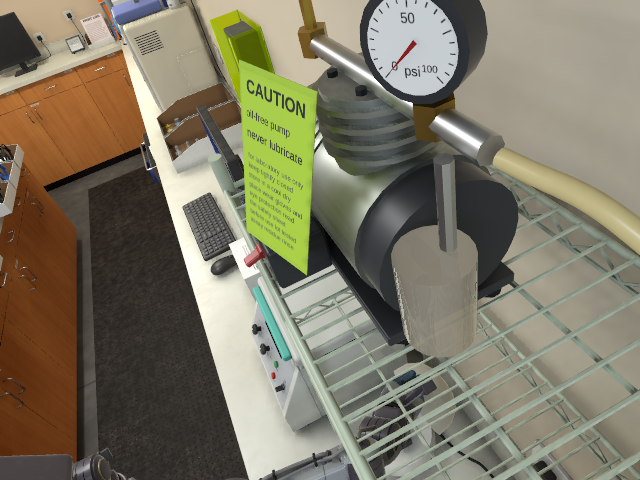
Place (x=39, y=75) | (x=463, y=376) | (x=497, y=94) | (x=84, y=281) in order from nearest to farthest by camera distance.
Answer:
1. (x=497, y=94)
2. (x=463, y=376)
3. (x=84, y=281)
4. (x=39, y=75)

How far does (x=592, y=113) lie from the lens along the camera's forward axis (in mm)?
389

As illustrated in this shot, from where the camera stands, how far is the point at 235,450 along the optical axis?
2.232m

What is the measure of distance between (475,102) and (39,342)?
8.726ft

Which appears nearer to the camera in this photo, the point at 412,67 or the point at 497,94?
the point at 412,67

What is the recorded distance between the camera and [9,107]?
4.077 m

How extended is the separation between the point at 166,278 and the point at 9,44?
2.671 metres

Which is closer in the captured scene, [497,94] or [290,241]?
[290,241]

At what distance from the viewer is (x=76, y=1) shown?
4247mm

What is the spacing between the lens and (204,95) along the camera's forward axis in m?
2.588

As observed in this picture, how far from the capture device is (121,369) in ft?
9.068

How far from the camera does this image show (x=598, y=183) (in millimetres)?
416

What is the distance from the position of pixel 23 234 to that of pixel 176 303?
3.379 feet

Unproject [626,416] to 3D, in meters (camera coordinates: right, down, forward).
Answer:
(0.358, 0.206, 0.530)

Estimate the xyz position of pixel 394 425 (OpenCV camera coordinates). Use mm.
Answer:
(120, 299, 732)

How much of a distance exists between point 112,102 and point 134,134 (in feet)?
1.219

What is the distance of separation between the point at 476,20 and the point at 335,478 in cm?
64.1

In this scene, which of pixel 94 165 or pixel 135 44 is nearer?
pixel 135 44

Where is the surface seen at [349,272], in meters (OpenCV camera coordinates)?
(0.027, 0.030, 0.413)

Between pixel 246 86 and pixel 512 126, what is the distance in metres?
0.309

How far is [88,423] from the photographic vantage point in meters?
2.545

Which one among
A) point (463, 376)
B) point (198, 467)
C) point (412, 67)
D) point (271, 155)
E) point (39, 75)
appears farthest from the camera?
point (39, 75)

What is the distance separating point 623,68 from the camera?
345 millimetres
